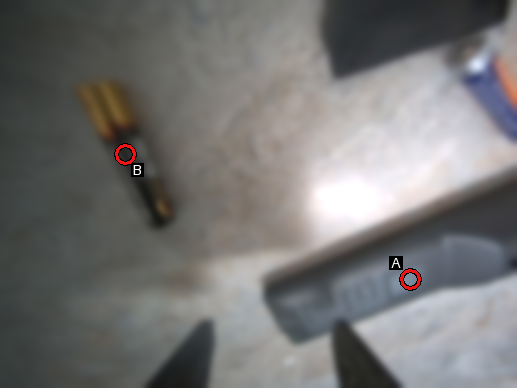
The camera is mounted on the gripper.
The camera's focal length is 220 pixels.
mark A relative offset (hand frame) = right 6 cm / up 1 cm / forward 1 cm
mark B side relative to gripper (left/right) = left
